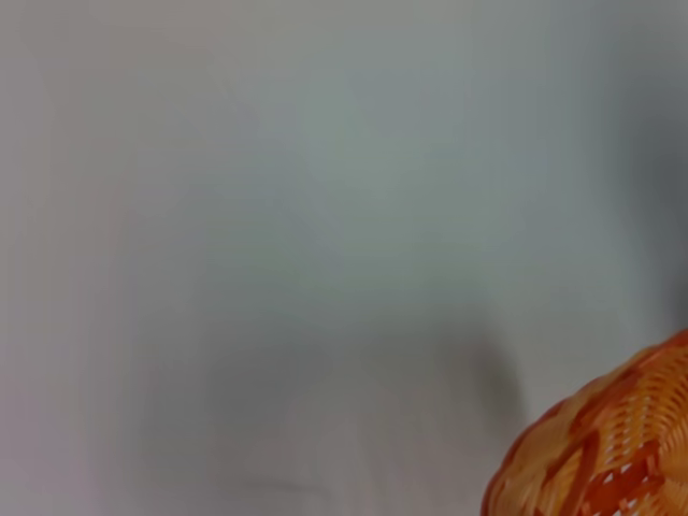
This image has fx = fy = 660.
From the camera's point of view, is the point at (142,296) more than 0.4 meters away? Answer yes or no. no
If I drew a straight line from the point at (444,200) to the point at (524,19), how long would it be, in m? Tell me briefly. Just about 0.082 meters.
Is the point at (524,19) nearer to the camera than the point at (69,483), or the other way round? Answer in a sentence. It's the point at (69,483).
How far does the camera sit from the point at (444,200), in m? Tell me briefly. Depth: 0.260 meters.
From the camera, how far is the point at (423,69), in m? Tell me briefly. Somewhere near 0.261 meters.
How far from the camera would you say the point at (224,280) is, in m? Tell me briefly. About 0.243 meters from the camera.
